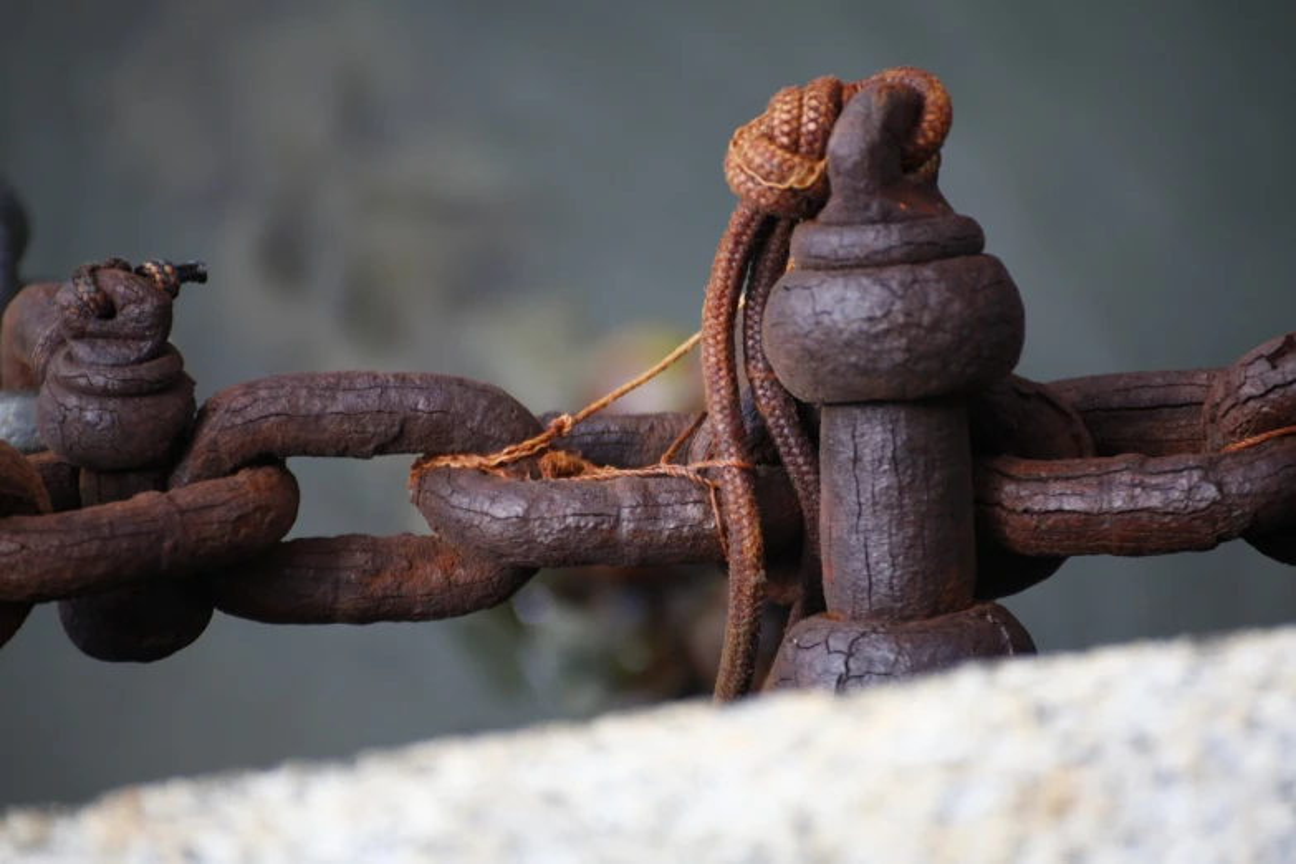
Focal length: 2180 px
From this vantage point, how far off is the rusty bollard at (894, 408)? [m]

approximately 0.62 metres

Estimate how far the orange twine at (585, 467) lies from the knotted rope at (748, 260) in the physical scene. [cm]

approximately 9 centimetres

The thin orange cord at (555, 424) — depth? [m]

approximately 0.70 metres

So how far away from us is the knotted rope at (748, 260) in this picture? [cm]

approximately 68 centimetres

